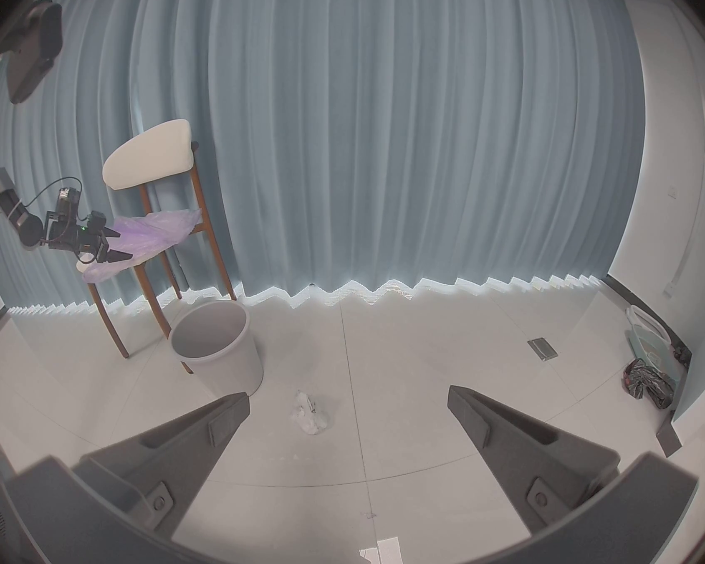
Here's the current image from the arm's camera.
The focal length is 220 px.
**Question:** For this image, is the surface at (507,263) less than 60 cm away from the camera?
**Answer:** No

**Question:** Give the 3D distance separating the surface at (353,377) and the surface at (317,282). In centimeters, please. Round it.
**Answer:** 49 cm

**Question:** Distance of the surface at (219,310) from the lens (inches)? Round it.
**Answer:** 23 in

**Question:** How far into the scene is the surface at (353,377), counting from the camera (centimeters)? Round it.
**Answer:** 65 cm

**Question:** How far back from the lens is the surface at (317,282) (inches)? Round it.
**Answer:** 39 in

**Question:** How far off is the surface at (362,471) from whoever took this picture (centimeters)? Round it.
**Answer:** 41 cm

